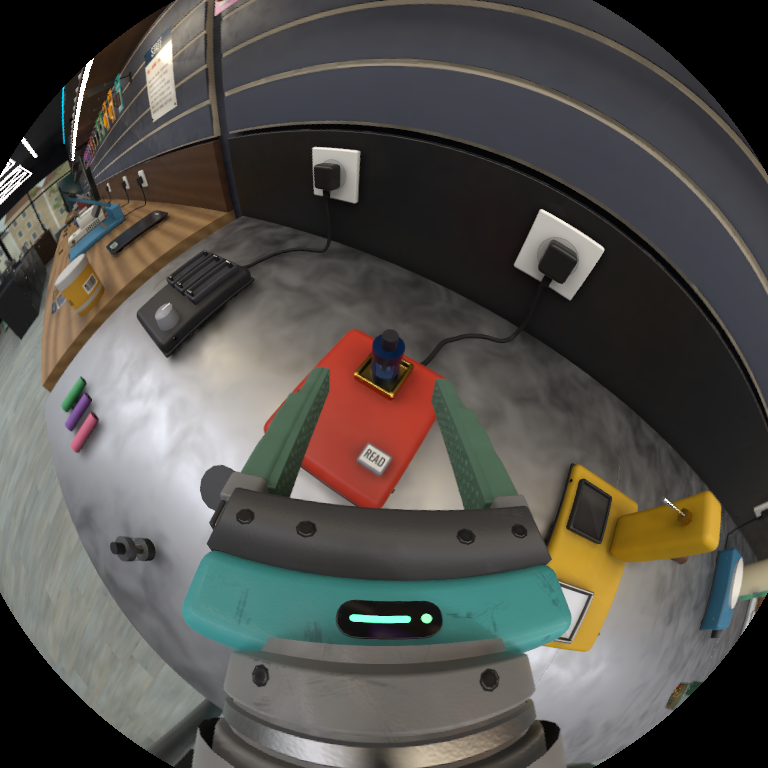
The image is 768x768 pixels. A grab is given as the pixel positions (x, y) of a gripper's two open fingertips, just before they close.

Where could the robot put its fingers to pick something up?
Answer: [[132, 526], [140, 571]]

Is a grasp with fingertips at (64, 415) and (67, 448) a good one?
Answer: No

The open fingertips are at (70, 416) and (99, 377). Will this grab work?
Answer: No

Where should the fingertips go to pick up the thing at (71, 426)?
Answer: [[68, 435], [95, 393]]

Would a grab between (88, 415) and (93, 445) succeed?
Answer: Yes

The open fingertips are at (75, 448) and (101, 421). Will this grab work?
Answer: Yes

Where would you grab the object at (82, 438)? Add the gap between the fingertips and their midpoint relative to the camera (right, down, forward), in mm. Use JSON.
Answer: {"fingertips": [[74, 455], [101, 410]], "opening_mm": 87, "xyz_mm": [-411, 69, 190]}

